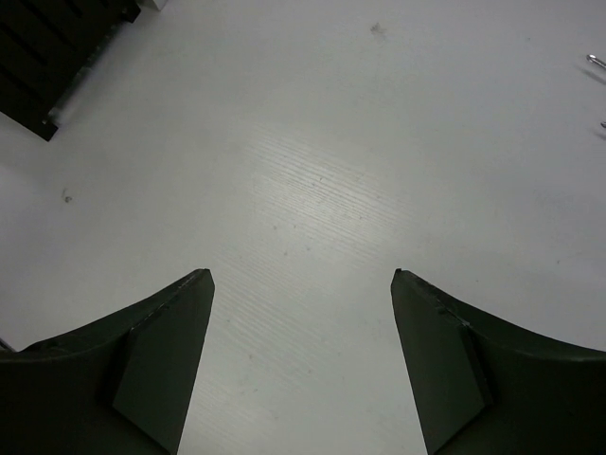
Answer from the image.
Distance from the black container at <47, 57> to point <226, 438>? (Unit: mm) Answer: Estimated: 389 millimetres.
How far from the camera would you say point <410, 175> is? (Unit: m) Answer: I'd estimate 0.323 metres.
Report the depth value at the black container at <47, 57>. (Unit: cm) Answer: Close to 36.3 centimetres.
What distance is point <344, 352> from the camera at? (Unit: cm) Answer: It's 28.9 centimetres away.
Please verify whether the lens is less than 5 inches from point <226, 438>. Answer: no
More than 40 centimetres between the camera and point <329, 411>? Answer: no
